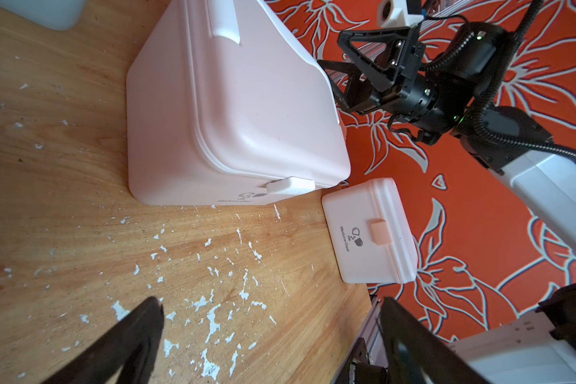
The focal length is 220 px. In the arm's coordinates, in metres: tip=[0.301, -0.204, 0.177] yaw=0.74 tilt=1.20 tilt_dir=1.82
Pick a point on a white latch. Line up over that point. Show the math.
White latch: at (291, 186)
Spot straight below the gripper: (126, 308)
Gap right in the picture ≈ 0.055 m
Gap up in the picture ≈ 0.088 m
Picture right, in the arm's axes = (cos(yaw), sin(yaw)) = (cos(0.74), sin(0.74)) = (0.738, 0.674)
Picture up, in the arm's axes = (-sin(yaw), cos(yaw)) = (-0.674, 0.738)
Move = gap right · picture right + gap up · picture up = 0.055 · (0.738, 0.674) + 0.088 · (-0.674, 0.738) = (-0.019, 0.102) m
Target = tip + move = (0.301, -0.204) + (-0.019, 0.102) = (0.282, -0.102) m
Length of the move = √((-0.019)² + 0.102²) = 0.104 m
Lined up to begin with (within 0.02 m)? 0.104 ≥ 0.02, so no
